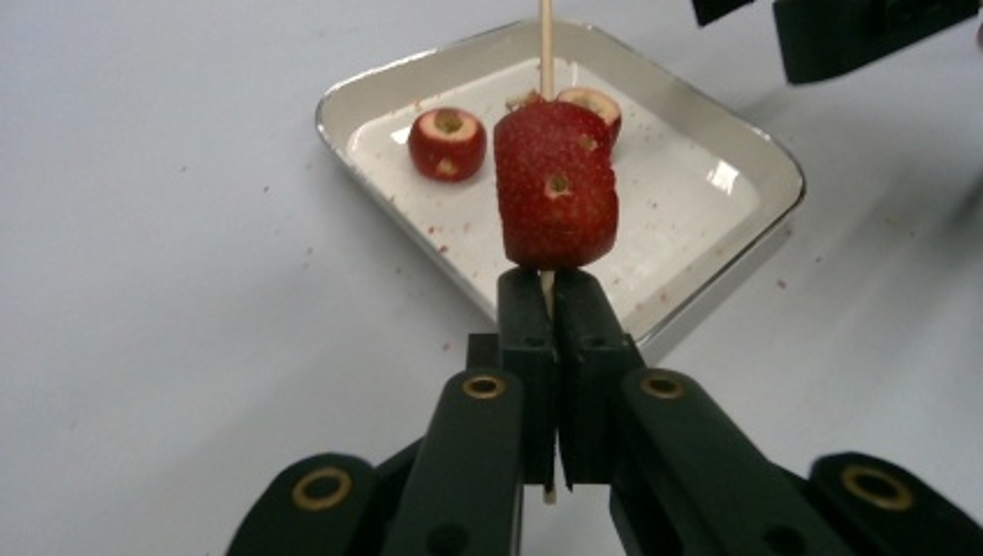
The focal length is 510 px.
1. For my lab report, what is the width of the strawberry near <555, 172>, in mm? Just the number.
20
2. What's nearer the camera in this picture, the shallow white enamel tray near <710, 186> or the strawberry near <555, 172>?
strawberry
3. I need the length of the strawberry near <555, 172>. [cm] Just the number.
2.8
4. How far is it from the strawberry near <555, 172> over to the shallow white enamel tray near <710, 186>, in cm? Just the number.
15.5
